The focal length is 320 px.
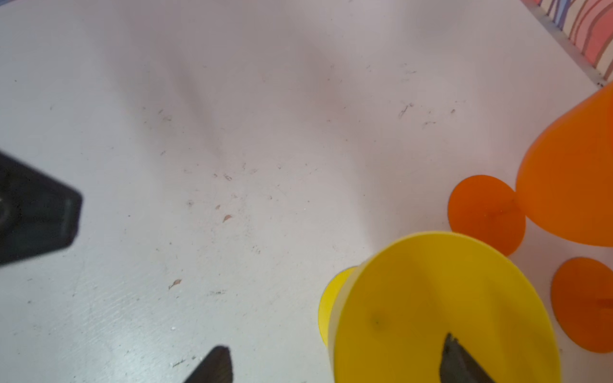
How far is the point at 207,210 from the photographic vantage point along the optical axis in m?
0.296

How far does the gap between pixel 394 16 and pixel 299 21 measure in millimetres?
109

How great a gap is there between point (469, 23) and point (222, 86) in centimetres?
28.6

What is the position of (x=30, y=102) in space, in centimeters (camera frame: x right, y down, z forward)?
(-25.8, -7.9, 32.2)

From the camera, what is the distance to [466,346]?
12.4 cm

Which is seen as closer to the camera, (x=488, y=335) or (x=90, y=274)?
(x=488, y=335)

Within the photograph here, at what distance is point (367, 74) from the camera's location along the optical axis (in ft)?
1.094

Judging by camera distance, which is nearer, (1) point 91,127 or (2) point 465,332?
(2) point 465,332

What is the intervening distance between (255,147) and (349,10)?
0.606 feet

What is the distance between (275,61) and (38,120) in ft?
0.738

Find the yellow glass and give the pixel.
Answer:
[412, 291]

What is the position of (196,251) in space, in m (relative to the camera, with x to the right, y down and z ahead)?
(-0.092, 0.048, 0.287)

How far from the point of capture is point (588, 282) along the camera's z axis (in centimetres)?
27.7

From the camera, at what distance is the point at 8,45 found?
338mm

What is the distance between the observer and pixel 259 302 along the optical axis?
276mm

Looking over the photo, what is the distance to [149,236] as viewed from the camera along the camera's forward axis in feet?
0.952

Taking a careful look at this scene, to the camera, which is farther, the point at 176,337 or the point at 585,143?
the point at 176,337

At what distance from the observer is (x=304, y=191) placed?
300 mm
